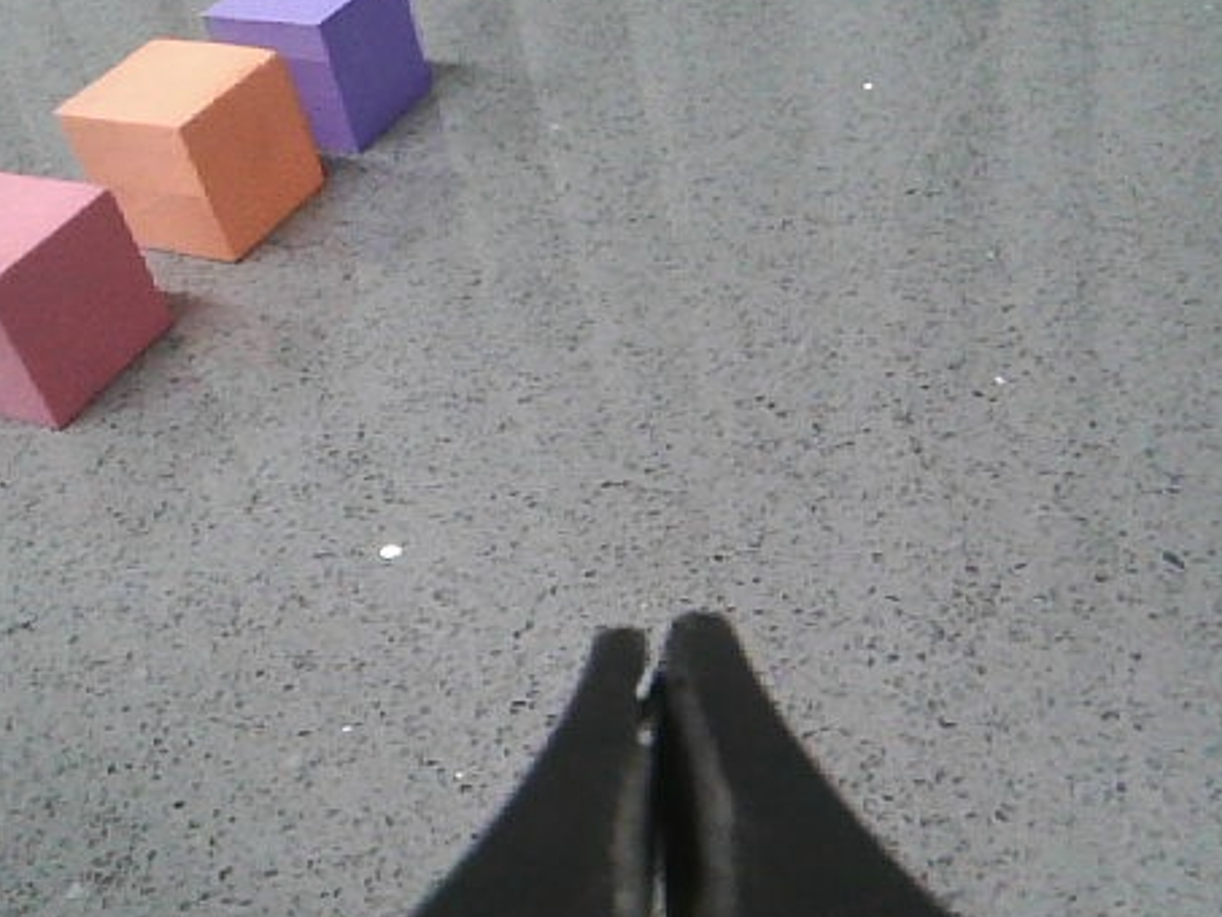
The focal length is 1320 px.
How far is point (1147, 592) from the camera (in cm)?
33.5
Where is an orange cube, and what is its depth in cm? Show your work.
Pixel: (190, 128)
Endpoints: (138, 52), (268, 231)
Apparent size = √((268 − 138)² + (231 − 52)²) = 221 px
Actual size ≈ 8.7 cm
Distance = focal length × actual size / apparent size = 1320 × 8.7 / 221 = 52.0 cm
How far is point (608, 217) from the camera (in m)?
0.503
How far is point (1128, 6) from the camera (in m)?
0.573
